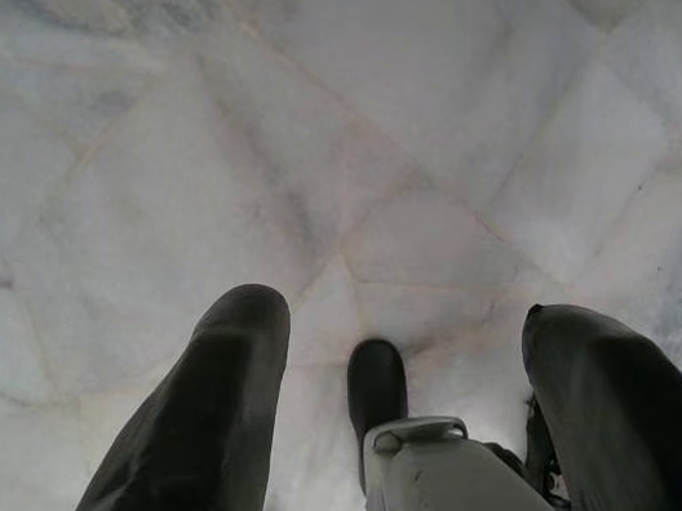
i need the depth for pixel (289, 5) Depth: 632 mm.
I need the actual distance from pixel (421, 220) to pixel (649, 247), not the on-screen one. Looks like 288 mm.
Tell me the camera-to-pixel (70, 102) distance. Depth: 626 mm.
